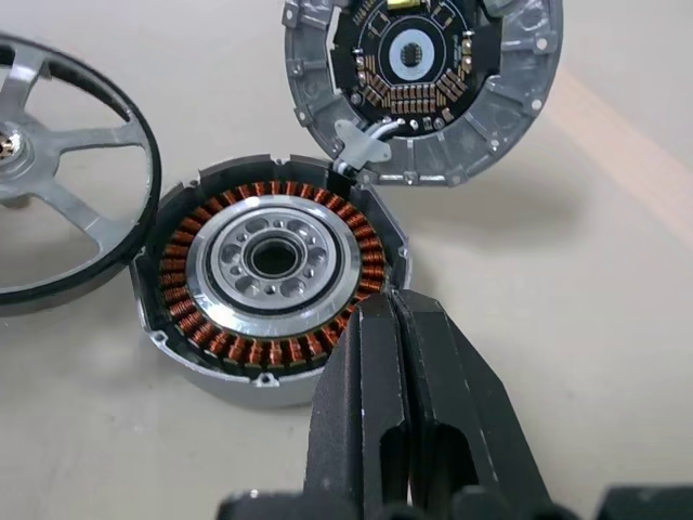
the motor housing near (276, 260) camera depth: 14.4 cm
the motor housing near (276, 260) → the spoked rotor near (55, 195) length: 6.9 cm
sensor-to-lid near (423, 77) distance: 14.3 cm
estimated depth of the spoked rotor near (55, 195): 12.6 cm
